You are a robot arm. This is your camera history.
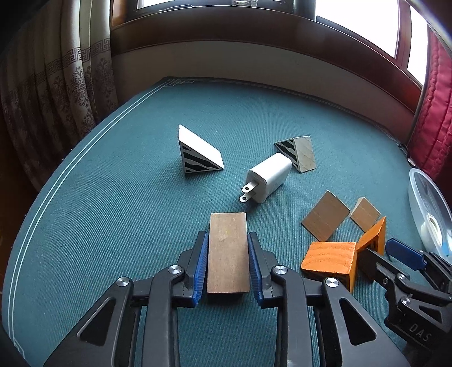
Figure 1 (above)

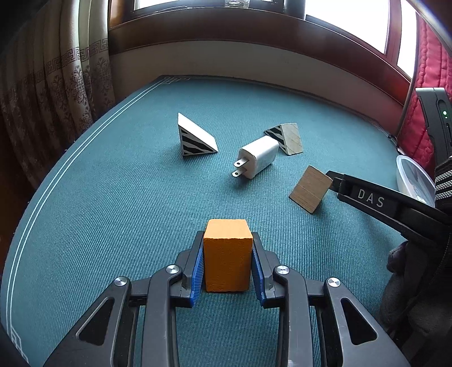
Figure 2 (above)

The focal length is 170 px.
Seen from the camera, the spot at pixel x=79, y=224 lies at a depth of 122 millimeters.
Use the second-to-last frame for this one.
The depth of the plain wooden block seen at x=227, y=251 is 108 millimeters.
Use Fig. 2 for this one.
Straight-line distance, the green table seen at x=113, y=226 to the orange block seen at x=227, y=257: 104 millimeters.
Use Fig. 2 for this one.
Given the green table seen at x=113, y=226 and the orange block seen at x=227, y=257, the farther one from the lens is the green table.
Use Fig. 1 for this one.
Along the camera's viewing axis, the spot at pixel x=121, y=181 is 162 millimeters out.
